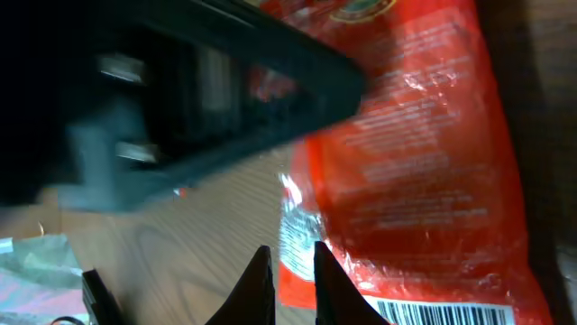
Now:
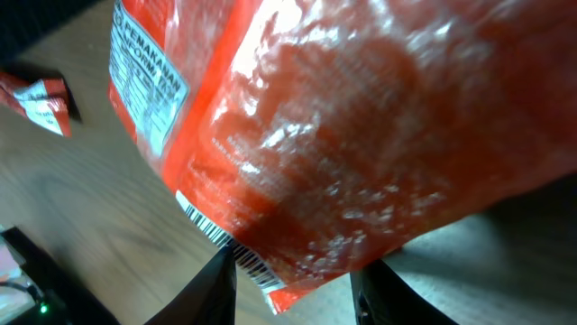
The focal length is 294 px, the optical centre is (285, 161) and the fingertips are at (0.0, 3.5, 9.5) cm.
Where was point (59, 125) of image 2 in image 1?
[179, 188]
